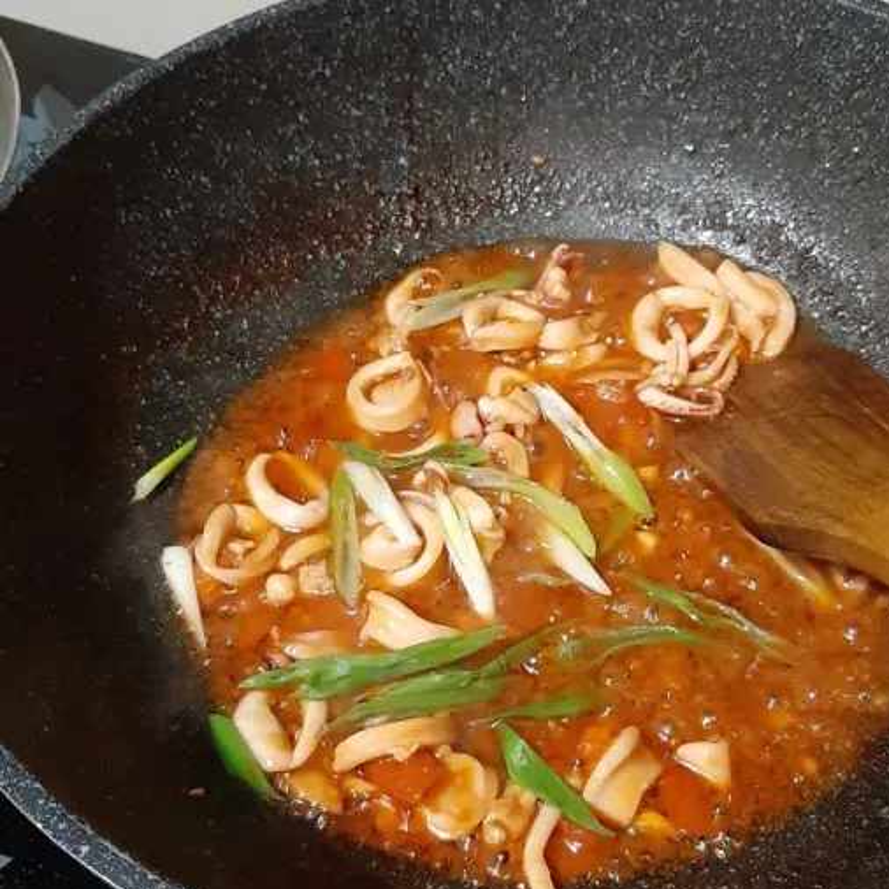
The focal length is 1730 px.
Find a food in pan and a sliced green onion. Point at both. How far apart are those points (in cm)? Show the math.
Food in pan: pixel (524, 575), depth ≈ 50.4 cm
Sliced green onion: pixel (373, 664), depth ≈ 47.4 cm
Offset across the image ≈ 4.8 cm
Depth offset = 50.4 - 47.4 = 3.0 cm
Total distance = sqrt(offset across the image^2 + depth offset^2) = sqrt(4.8^2 + 3.0^2) = 5.7 cm
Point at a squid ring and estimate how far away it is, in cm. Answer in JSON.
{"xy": [246, 529], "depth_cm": 51.0}
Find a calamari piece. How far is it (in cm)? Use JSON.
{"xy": [394, 740], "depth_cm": 46.7}
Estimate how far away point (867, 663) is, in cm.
49.2
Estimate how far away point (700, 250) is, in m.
0.58
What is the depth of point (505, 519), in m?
0.51
